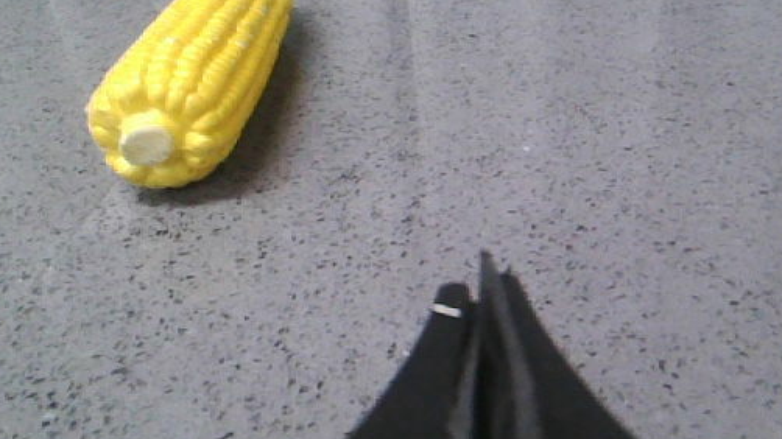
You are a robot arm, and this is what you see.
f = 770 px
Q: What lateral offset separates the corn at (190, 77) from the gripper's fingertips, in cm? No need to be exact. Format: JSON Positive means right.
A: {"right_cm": -10}
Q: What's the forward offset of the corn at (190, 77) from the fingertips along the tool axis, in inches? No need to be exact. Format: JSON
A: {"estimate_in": 6}
